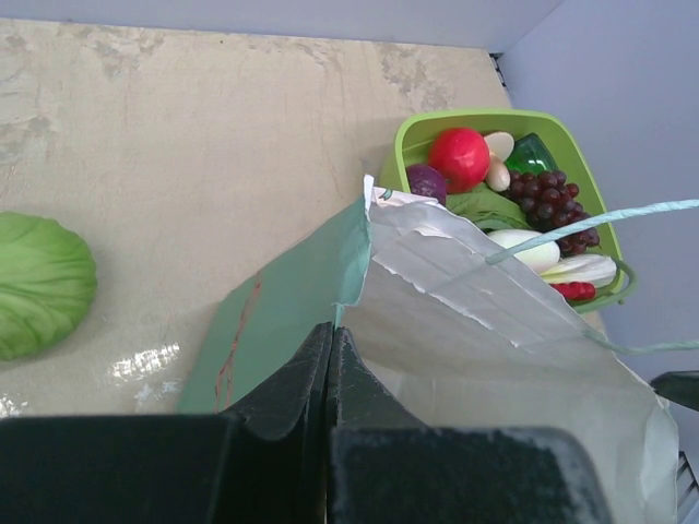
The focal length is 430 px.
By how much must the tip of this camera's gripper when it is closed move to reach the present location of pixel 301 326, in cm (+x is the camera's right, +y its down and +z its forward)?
(-1.4, 0.0, 2.2)

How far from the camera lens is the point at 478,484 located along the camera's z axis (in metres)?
0.031

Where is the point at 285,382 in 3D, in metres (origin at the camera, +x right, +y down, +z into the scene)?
(-0.016, 0.026, 0.093)

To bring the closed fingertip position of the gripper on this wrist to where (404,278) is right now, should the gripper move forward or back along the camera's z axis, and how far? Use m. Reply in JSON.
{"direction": "forward", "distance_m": 0.074}

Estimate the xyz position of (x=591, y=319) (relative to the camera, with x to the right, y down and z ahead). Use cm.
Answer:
(37.9, 8.7, 68.2)

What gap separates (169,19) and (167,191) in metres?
0.191

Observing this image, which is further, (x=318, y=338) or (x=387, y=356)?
(x=387, y=356)

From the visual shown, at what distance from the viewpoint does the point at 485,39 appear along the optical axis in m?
0.701

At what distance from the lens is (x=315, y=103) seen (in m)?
0.515

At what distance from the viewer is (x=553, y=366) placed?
0.818 feet

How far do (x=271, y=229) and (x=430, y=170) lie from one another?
0.626 feet

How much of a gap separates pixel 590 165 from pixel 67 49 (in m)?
0.719

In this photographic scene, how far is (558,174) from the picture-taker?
0.560m

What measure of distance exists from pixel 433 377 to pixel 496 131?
0.365m

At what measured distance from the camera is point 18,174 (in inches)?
13.61

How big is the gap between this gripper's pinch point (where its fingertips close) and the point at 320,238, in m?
0.057

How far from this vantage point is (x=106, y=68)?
15.93 inches

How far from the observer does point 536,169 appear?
593 mm

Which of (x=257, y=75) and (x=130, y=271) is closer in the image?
(x=130, y=271)

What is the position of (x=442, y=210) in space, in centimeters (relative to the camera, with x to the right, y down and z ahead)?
(3.6, -2.3, 18.0)

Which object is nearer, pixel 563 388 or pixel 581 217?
pixel 563 388

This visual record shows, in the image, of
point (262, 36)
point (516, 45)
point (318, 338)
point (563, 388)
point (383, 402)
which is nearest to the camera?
point (383, 402)

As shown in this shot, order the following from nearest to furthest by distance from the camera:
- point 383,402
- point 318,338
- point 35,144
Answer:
point 383,402 → point 318,338 → point 35,144

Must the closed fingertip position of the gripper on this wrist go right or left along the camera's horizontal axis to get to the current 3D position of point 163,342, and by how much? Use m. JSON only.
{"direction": "left", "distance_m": 0.158}

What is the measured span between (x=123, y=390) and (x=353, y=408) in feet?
1.086

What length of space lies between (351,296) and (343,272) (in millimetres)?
12

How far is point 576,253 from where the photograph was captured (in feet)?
1.871
